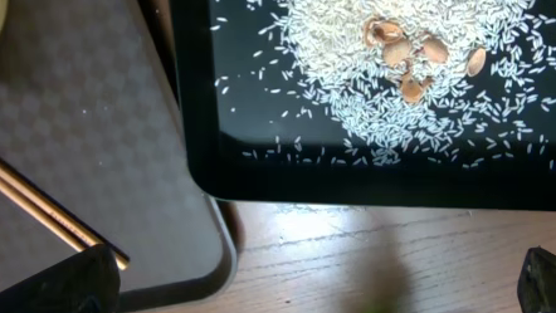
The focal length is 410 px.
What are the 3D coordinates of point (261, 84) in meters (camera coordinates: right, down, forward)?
(-0.011, -0.049, 0.278)

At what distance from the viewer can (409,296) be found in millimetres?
331

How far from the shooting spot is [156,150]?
0.310 metres

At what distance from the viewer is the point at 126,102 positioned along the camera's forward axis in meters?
0.299

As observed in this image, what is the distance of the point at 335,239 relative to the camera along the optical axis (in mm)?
321

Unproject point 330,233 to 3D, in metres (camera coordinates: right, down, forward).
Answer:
(0.041, 0.059, 0.319)

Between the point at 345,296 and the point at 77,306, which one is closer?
the point at 77,306

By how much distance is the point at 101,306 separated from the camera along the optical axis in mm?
94

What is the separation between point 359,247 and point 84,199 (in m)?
0.220

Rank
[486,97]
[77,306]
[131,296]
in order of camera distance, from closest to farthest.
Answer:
[77,306] → [486,97] → [131,296]

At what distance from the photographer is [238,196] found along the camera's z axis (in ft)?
0.921

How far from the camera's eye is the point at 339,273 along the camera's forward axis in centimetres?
33.3

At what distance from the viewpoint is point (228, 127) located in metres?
0.294

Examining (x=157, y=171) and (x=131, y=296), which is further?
(x=131, y=296)

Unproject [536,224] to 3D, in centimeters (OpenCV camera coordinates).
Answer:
(19.2, 5.1, 28.9)

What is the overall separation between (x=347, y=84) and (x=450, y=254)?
0.518ft

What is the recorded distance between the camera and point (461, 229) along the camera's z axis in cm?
30.0

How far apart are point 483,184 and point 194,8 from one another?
226 mm

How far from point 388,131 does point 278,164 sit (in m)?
0.082

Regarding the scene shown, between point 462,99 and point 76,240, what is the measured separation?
1.052 feet

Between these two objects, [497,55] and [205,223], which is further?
[205,223]

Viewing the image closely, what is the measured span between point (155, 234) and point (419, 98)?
0.756ft

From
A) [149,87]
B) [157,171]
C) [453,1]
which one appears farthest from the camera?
[157,171]
